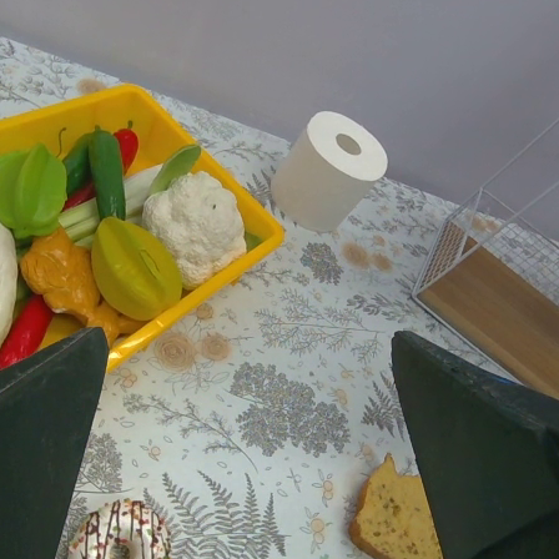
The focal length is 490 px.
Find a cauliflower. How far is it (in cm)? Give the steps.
Pixel: (194, 216)
Edges: (172, 183), (225, 266)
Apparent size = sqrt((225 - 172)^2 + (266 - 183)^2) = 98 px
Real size: about 9.0 cm
Depth = focal length * real size / apparent size = 490 * 9.0 / 98 = 45.0 cm
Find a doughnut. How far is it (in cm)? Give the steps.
Pixel: (121, 540)
Edges: (72, 538), (169, 538)
Apparent size = 169 - 72 = 97 px
Real size: about 6.4 cm
Depth = focal length * real size / apparent size = 490 * 6.4 / 97 = 32.3 cm
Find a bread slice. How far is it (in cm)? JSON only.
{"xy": [393, 530], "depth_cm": 42.2}
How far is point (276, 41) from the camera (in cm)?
61.1
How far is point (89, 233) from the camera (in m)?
0.448
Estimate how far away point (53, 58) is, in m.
0.600
